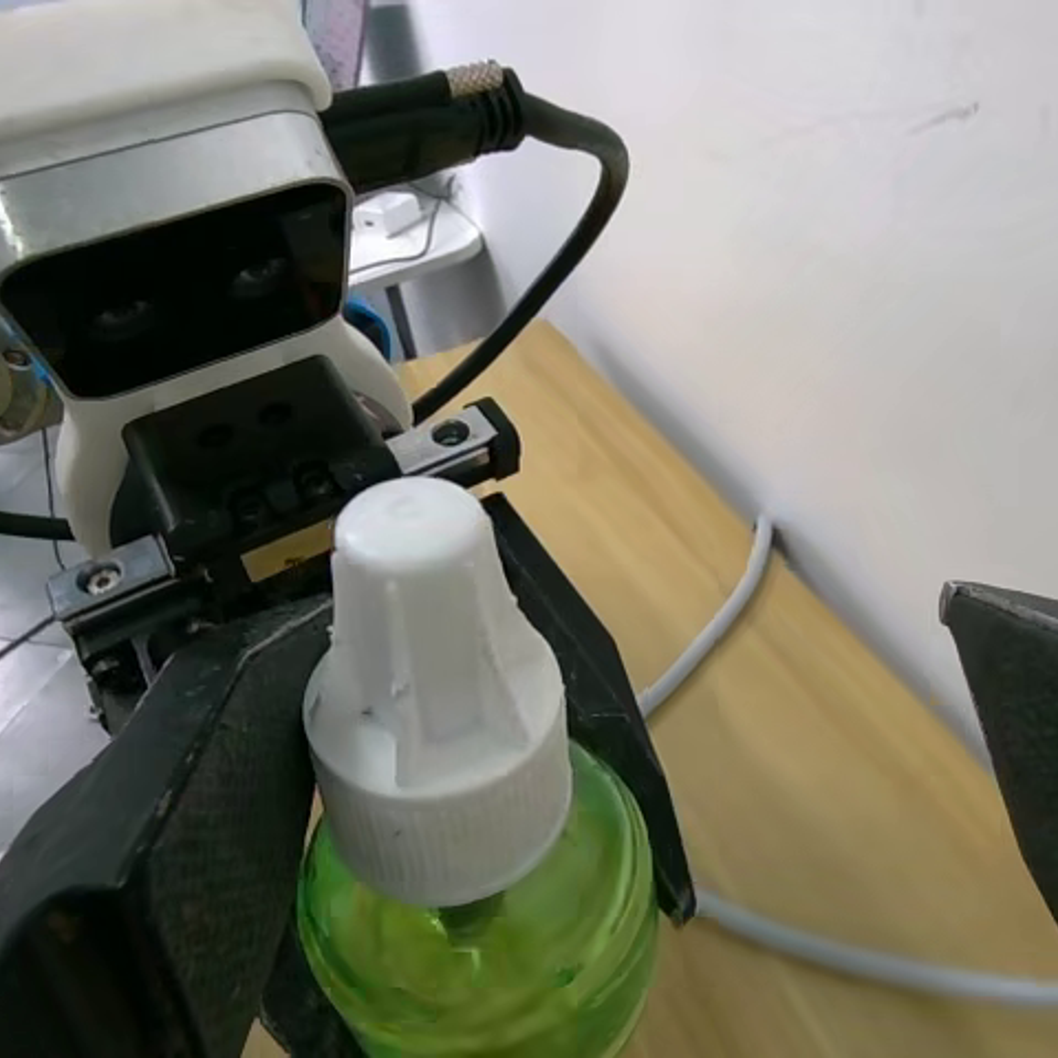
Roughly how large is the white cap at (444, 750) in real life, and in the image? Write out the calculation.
Actual size: about 4.3 cm
Opposite edges: (381, 482), (479, 896)
Size in pixels = sqrt((479 - 381)^2 + (896 - 482)^2) = 425 px
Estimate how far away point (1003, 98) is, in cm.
28.2
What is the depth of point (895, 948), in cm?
29.3
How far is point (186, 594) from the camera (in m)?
0.129
